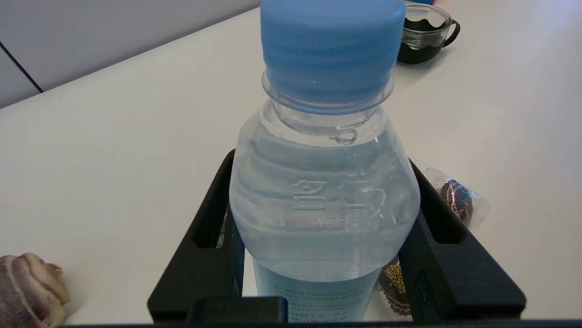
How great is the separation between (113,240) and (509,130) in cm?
40.5

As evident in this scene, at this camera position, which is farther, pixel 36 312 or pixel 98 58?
pixel 98 58

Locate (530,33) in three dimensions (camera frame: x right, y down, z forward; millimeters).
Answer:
(349, -199, 431)

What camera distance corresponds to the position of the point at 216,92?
36.8cm

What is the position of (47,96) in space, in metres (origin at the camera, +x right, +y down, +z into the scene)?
(-0.319, -0.092, 0.374)

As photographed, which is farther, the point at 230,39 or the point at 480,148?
the point at 230,39

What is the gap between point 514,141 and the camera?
0.997ft

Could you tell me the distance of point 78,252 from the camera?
0.243 m

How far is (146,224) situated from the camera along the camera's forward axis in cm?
25.8

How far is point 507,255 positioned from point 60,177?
0.415 m

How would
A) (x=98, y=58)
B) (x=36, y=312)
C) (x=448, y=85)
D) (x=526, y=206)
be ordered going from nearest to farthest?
(x=36, y=312) → (x=526, y=206) → (x=448, y=85) → (x=98, y=58)

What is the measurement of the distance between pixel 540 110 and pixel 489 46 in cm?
13.6

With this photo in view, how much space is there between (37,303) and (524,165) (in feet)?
1.361

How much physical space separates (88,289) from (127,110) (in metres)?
0.212

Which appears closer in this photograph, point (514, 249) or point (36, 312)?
point (36, 312)

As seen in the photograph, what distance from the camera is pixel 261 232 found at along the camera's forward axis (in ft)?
0.312

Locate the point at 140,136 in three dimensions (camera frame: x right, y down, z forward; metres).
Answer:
(-0.172, -0.035, 0.325)

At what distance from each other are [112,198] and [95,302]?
3.71 inches

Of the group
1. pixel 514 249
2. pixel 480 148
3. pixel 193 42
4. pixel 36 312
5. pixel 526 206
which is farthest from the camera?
pixel 193 42

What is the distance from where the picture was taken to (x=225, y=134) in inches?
12.72

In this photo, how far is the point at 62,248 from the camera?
9.69 inches

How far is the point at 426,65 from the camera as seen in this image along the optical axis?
1.280 ft

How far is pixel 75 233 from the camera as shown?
255 millimetres
